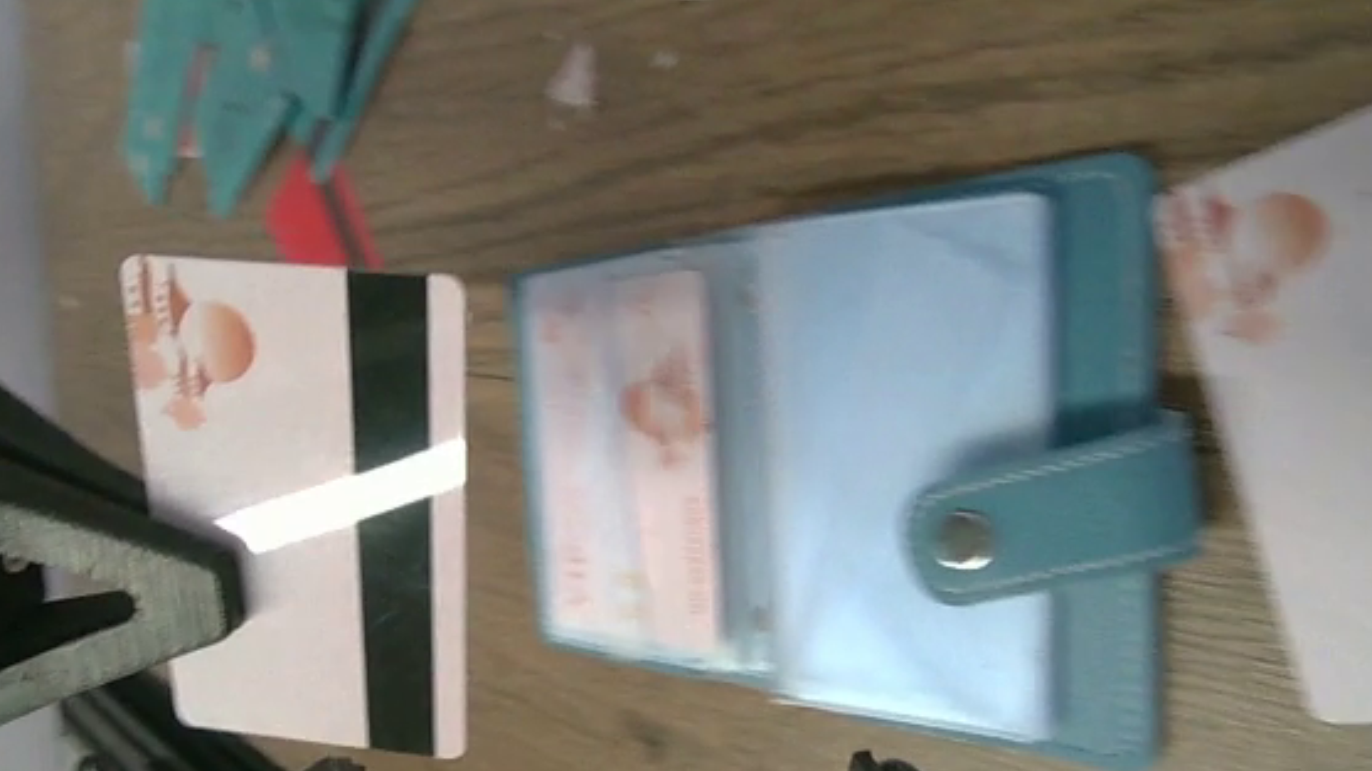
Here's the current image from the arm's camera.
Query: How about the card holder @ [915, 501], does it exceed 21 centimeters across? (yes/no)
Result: No
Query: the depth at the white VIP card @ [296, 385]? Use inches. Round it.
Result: 6 inches
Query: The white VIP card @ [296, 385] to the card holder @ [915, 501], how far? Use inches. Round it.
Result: 4 inches
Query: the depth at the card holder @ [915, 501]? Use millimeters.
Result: 172 millimeters
